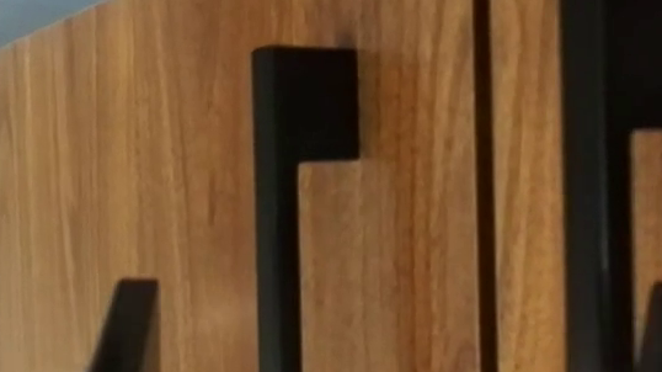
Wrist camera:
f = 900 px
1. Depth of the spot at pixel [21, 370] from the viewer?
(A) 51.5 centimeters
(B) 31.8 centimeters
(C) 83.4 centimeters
(A) 51.5 centimeters
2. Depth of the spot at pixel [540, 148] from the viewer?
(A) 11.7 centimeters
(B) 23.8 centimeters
(B) 23.8 centimeters
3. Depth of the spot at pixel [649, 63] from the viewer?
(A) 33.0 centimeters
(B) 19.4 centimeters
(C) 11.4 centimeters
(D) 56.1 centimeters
(B) 19.4 centimeters
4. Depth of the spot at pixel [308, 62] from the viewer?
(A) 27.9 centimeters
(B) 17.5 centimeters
(A) 27.9 centimeters
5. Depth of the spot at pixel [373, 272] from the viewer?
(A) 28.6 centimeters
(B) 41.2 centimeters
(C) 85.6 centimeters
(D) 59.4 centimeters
(A) 28.6 centimeters
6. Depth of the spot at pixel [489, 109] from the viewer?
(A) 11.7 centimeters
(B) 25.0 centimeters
(B) 25.0 centimeters
